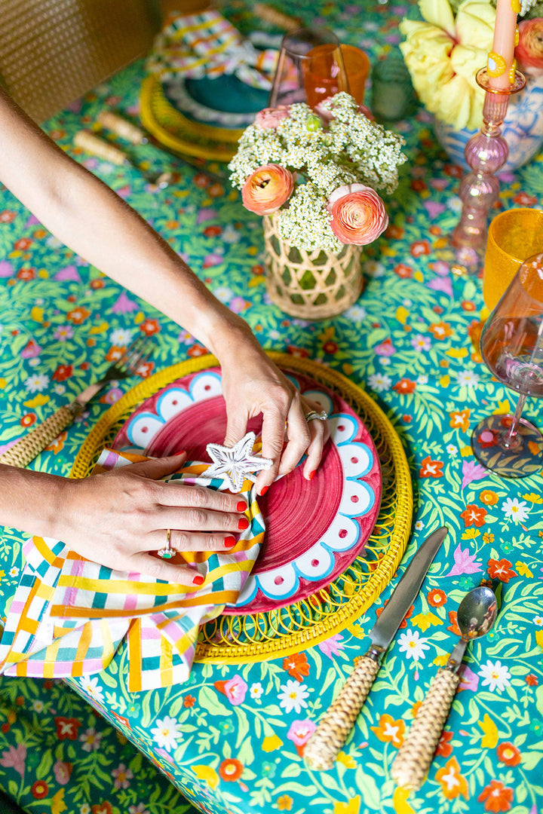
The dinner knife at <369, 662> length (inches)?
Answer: 9.1 inches
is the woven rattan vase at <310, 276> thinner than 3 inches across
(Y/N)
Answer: N
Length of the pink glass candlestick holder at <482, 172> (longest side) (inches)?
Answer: 9.2 inches
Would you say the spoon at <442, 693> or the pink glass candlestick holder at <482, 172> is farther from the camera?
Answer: the pink glass candlestick holder
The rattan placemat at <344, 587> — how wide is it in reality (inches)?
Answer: 11.1 inches
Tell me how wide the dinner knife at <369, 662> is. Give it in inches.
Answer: 0.8 inches
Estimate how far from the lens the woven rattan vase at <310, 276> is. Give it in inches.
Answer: 36.7 inches
